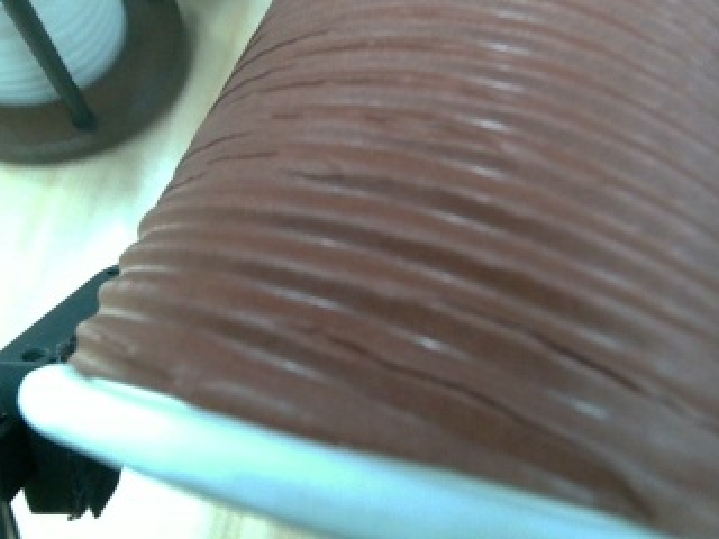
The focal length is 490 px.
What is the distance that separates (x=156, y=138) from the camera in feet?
0.633

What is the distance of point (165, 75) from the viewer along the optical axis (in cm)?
19.0

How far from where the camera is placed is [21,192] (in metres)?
0.177

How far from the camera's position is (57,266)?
0.172 metres

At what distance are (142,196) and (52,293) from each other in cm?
4.7

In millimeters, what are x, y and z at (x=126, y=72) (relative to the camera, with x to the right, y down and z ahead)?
(-91, -77, 185)

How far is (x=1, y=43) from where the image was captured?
0.147 metres

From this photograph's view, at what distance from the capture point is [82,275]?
0.567ft

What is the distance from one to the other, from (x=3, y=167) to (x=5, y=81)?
3.3cm

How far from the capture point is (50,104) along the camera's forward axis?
17.6 centimetres

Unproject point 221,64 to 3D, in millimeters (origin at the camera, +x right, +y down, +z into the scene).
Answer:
(-60, -89, 208)

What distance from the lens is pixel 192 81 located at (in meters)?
0.203

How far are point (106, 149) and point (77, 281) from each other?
0.177 ft

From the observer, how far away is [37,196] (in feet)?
0.583

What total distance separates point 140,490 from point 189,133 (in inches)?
5.29

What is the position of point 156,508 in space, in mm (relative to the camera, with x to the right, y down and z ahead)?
(-67, 79, 157)

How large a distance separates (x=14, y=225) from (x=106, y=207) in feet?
0.106
